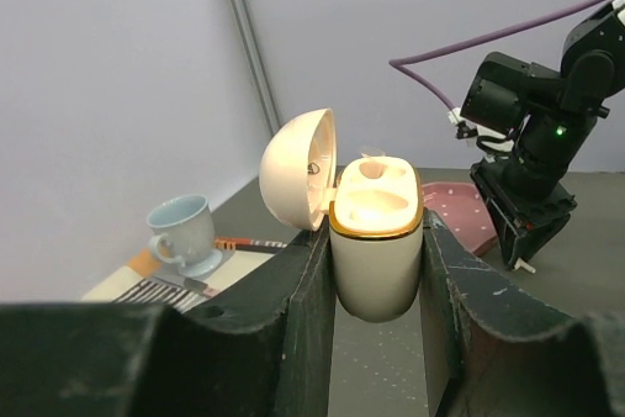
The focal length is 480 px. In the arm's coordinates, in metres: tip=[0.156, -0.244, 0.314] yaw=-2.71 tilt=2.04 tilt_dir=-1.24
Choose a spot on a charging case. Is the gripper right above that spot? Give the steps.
Charging case: pixel (372, 207)
Spot straight below the gripper: (377, 221)
Gap right in the image ≈ 0.004 m
Gap up in the image ≈ -0.027 m (measured parallel to the ground, though from here the point appears above the landing spot)
Image right, in the arm's axes = (cos(yaw), sin(yaw)) = (cos(-2.71), sin(-2.71)) = (-0.908, -0.418)
Image up, in the arm's axes = (-sin(yaw), cos(yaw)) = (0.418, -0.908)
Move = gap right · image right + gap up · image up = 0.004 · (-0.908, -0.418) + (-0.027) · (0.418, -0.908) = (-0.015, 0.023) m
Goal = tip + move = (0.156, -0.244) + (-0.015, 0.023) = (0.141, -0.221) m
Distance to move = √((-0.015)² + 0.023²) = 0.027 m
Lined up (within 0.02 m)? 0.027 ≥ 0.02, so no
